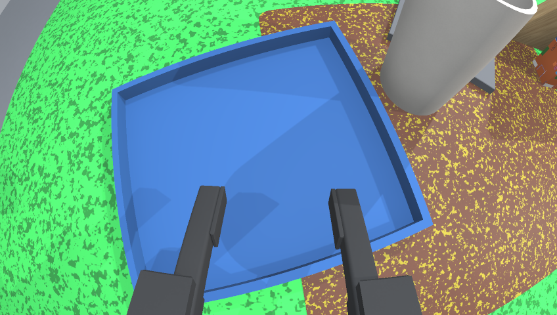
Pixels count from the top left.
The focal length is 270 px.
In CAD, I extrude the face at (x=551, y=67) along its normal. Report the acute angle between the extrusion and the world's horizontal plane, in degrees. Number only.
0

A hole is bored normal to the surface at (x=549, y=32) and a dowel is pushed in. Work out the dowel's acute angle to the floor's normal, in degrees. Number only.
69

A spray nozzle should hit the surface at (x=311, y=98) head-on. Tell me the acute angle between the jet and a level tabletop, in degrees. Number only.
90

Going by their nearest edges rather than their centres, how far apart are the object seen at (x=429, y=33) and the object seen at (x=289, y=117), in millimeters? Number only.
16

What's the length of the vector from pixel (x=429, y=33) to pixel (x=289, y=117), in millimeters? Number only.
107

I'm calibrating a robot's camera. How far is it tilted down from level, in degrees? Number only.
72

